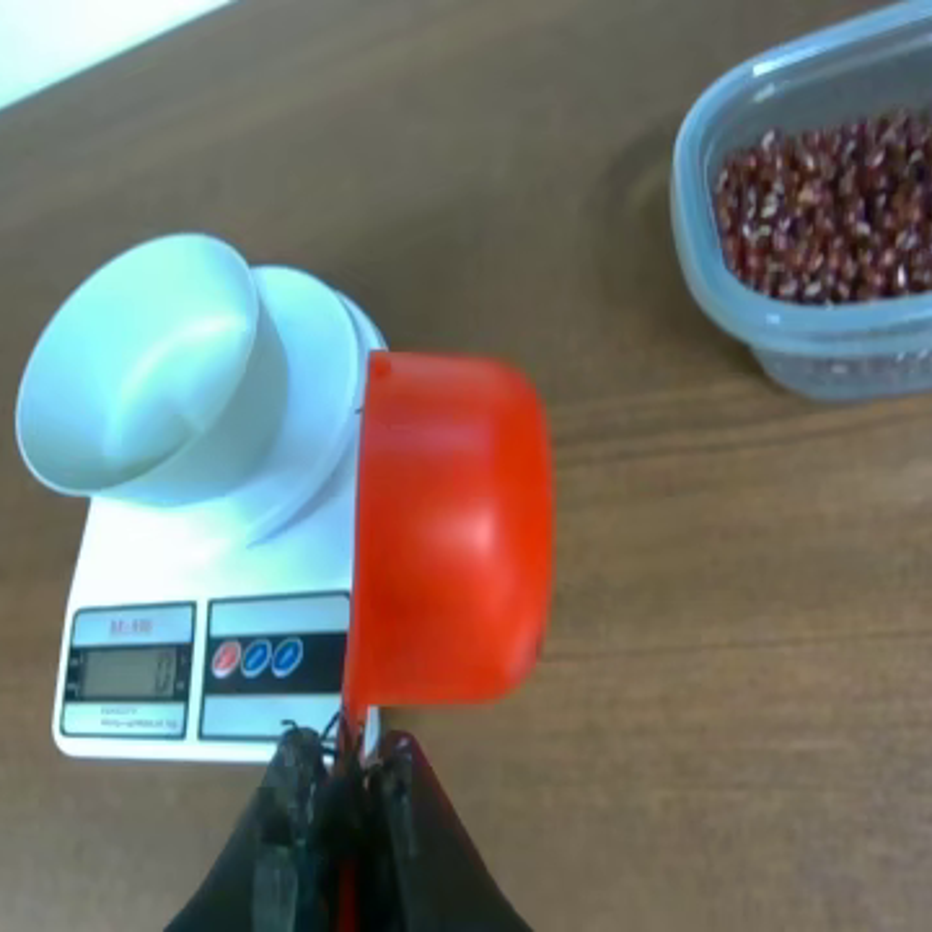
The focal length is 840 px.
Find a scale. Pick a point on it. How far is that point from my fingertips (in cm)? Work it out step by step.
Where the fingertips would meet: at (361, 773), depth ≈ 9.5 cm
Scale: at (210, 581), depth ≈ 35.3 cm
Ahead = object depth - fingertip depth = 35.3 - 9.5 = 25.8 cm
Right of the fingertips ≈ -6.3 cm
Down from the fingertips ≈ 1.4 cm
Straight-line distance = √(ahead² + right² + down²) = √(25.8² + (-6.3)² + 1.4²) = 26.6 cm
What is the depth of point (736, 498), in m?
0.296
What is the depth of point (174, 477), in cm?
31.4
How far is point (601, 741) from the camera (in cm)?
28.1
